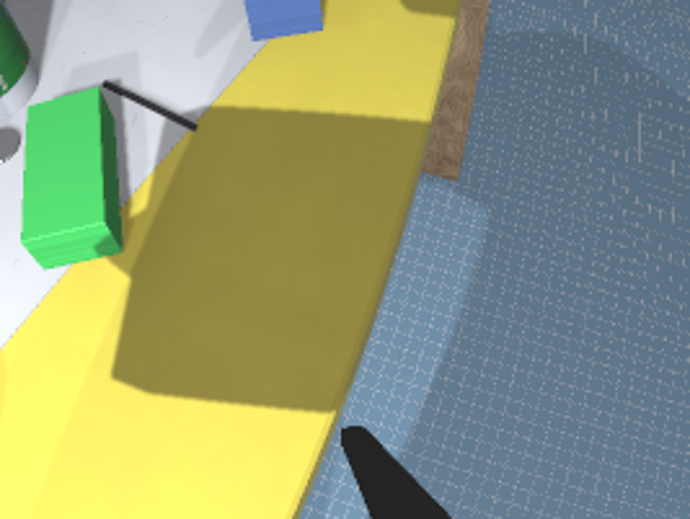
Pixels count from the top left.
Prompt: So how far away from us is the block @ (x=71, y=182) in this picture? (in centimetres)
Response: About 23.8 cm.

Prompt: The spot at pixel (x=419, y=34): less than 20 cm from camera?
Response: No.

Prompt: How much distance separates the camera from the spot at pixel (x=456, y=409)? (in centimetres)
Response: About 90.3 cm.

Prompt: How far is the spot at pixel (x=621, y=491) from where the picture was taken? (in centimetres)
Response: About 84.2 cm.

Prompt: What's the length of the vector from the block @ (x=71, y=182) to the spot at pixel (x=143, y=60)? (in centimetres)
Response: About 9.8 cm.

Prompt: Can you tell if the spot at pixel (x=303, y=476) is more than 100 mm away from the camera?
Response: Yes.

